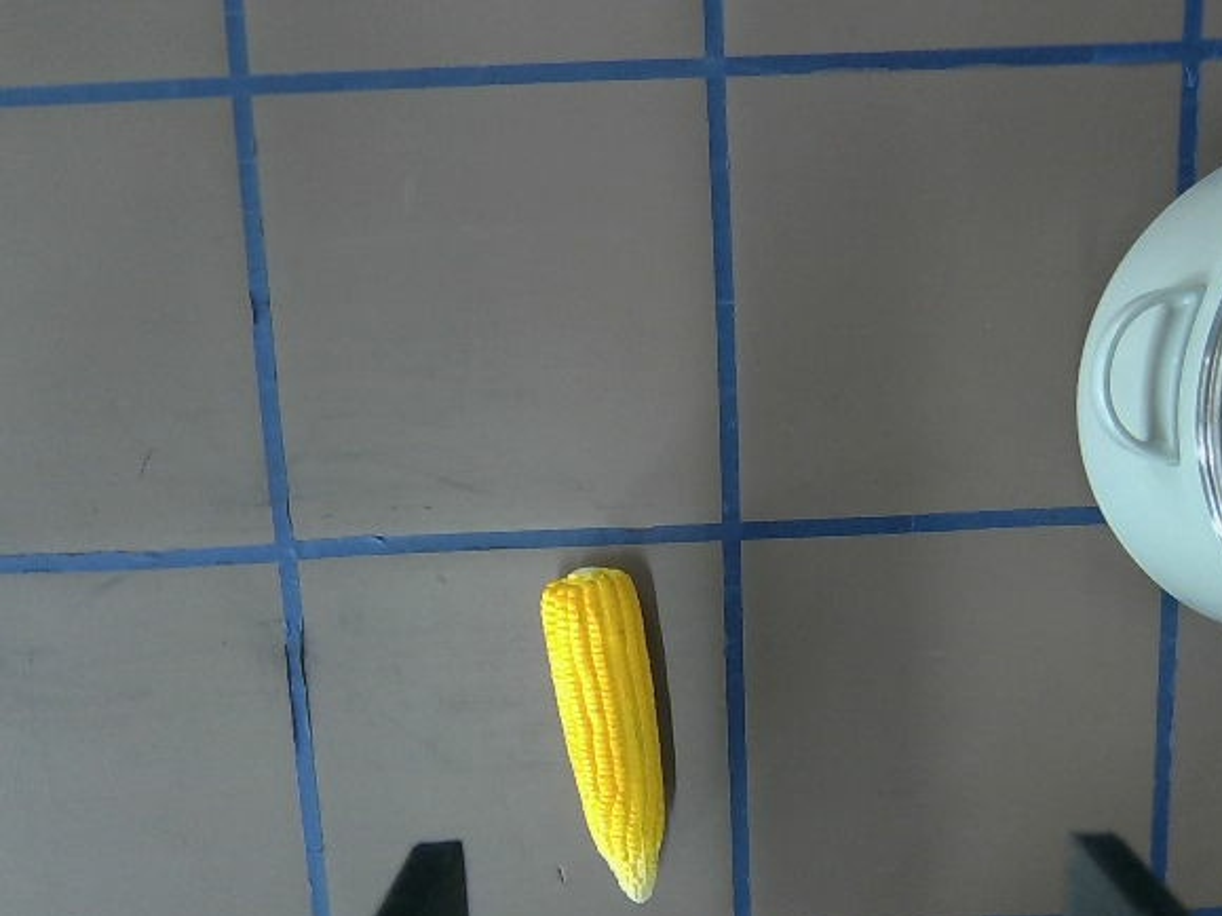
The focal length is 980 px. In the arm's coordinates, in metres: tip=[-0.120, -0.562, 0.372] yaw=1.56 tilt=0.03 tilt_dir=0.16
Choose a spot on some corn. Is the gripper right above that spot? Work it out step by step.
Corn: at (594, 617)
Going straight down, the gripper lands at: (701, 526)
Offset right in the picture ≈ -0.055 m
Offset up in the picture ≈ -0.039 m
Picture right, in the arm's axes = (cos(yaw), sin(yaw)) = (cos(1.56), sin(1.56)) = (0.011, 1.000)
Picture up, in the arm's axes = (-sin(yaw), cos(yaw)) = (-1.000, 0.011)
Move = offset right * picture right + offset up * picture up = -0.055 * (0.011, 1.000) + (-0.039) * (-1.000, 0.011) = (0.038, -0.055) m
Target = tip + move = (-0.120, -0.562) + (0.038, -0.055) = (-0.082, -0.617) m
Length of the move = sqrt(0.038^2 + (-0.055)^2) = 0.067 m
Lined up (within 0.02 m)? 0.067 >= 0.02, so no
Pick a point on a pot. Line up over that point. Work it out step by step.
Pot: at (1216, 353)
Going straight down, the gripper lands at: (701, 526)
Offset right in the picture ≈ 0.201 m
Offset up in the picture ≈ 0.087 m
Picture right, in the arm's axes = (cos(yaw), sin(yaw)) = (cos(1.56), sin(1.56)) = (0.011, 1.000)
Picture up, in the arm's axes = (-sin(yaw), cos(yaw)) = (-1.000, 0.011)
Move = offset right * picture right + offset up * picture up = 0.201 * (0.011, 1.000) + 0.087 * (-1.000, 0.011) = (-0.085, 0.202) m
Target = tip + move = (-0.120, -0.562) + (-0.085, 0.202) = (-0.205, -0.360) m
Length of the move = sqrt((-0.085)^2 + 0.202^2) = 0.219 m
Lined up to begin with (within 0.02 m)? 0.219 >= 0.02, so no
